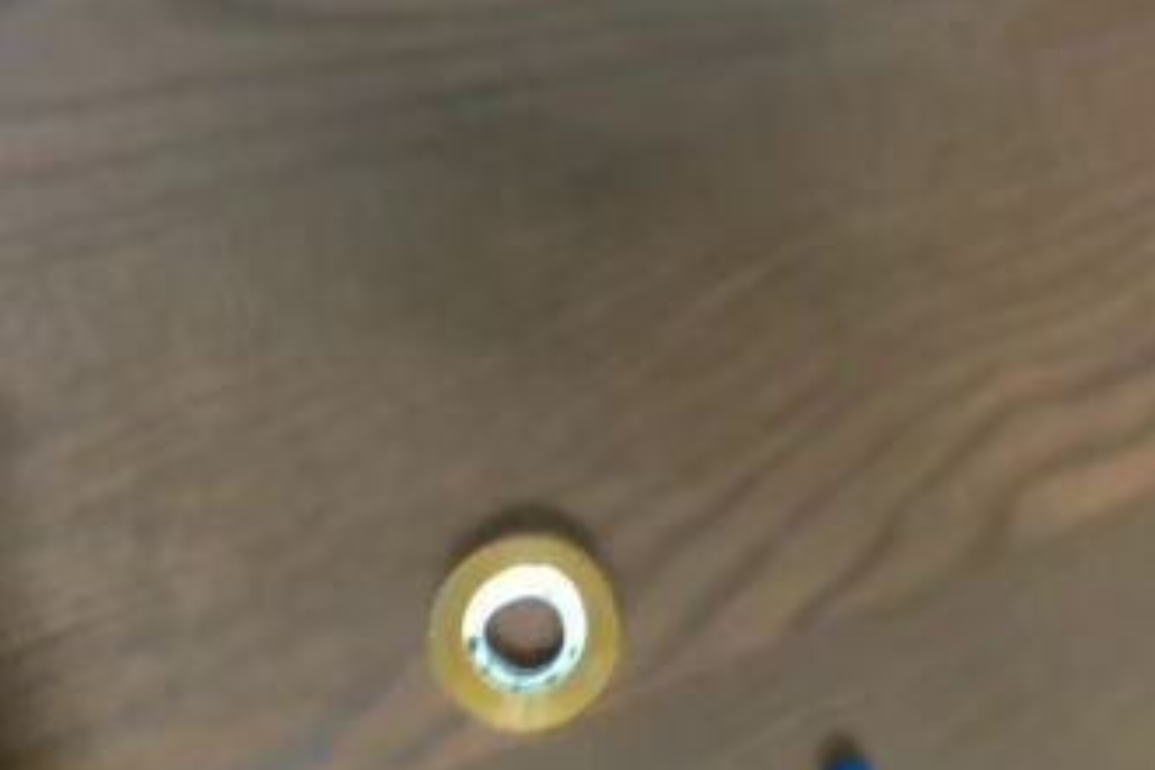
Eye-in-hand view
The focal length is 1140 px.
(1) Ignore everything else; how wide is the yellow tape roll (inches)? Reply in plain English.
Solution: Probably around 2.2 inches.
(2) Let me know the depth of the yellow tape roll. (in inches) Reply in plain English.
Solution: It's about 12.8 inches away.
